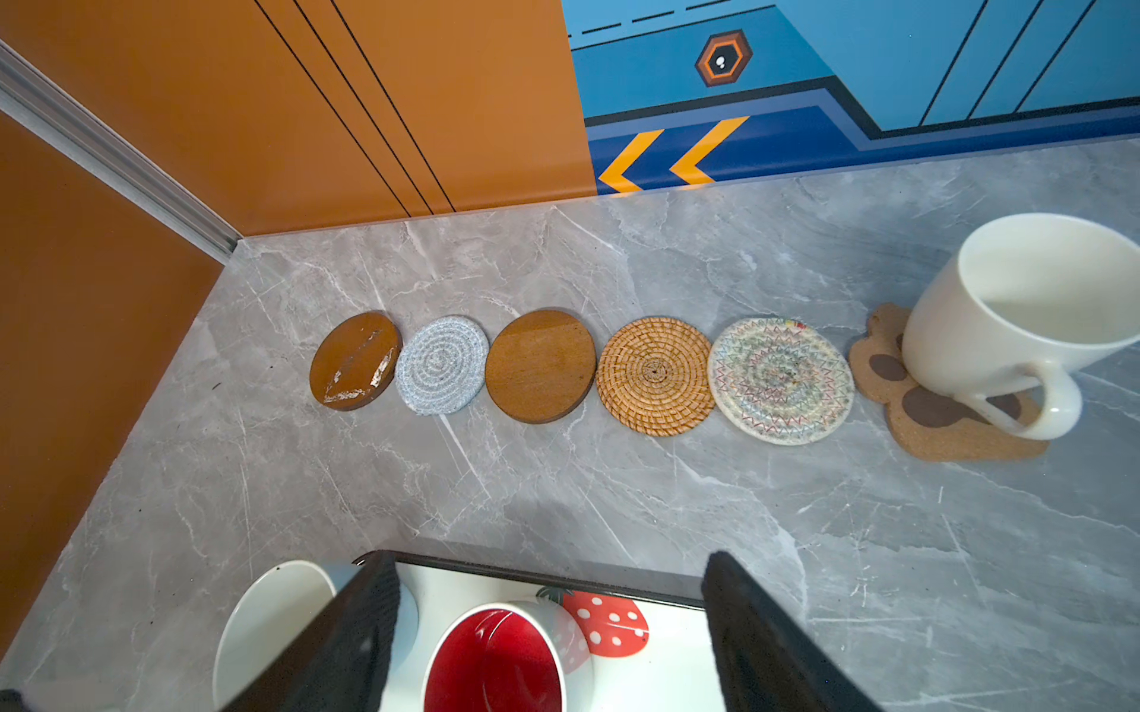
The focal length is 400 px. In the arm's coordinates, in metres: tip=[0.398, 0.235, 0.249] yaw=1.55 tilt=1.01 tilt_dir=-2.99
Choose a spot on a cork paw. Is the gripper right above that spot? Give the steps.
Cork paw: at (944, 425)
Spot straight below the gripper: (638, 583)
Error right in the image ≈ 0.224 m
Error up in the image ≈ 0.090 m
Image right, in the arm's axes = (cos(yaw), sin(yaw)) = (cos(1.55), sin(1.55)) = (0.021, 1.000)
Image up, in the arm's axes = (-sin(yaw), cos(yaw)) = (-1.000, 0.021)
Move = error right × image right + error up × image up = 0.224 × (0.021, 1.000) + 0.090 × (-1.000, 0.021) = (-0.085, 0.226) m
New position = tip + move = (0.398, 0.235) + (-0.085, 0.226) = (0.313, 0.461) m
Length of the move = √((-0.085)² + 0.226²) = 0.241 m
Lined up (within 0.02 m)? 0.241 ≥ 0.02, so no
